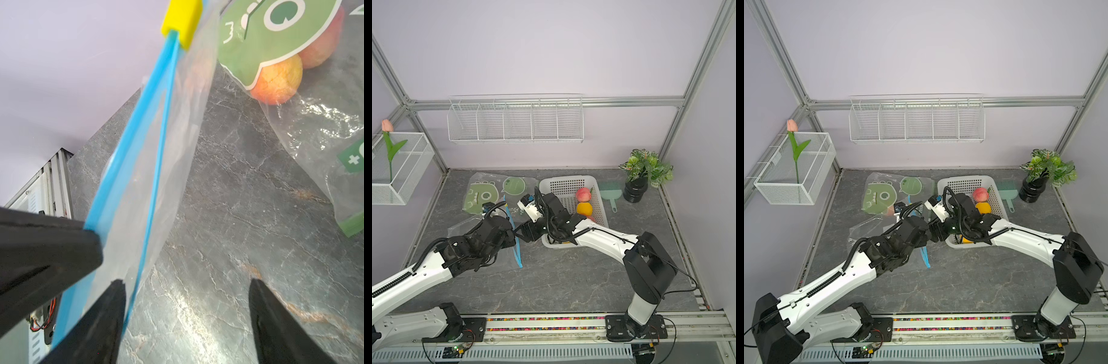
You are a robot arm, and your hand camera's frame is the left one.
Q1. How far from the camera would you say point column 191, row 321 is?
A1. About 24.3 centimeters.

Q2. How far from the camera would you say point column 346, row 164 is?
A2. About 22.3 centimeters.

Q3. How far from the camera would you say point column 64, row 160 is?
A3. About 53.9 centimeters.

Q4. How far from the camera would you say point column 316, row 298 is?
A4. About 19.6 centimeters.

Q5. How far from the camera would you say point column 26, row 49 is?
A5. About 40.0 centimeters.

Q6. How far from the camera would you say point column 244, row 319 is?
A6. About 21.8 centimeters.

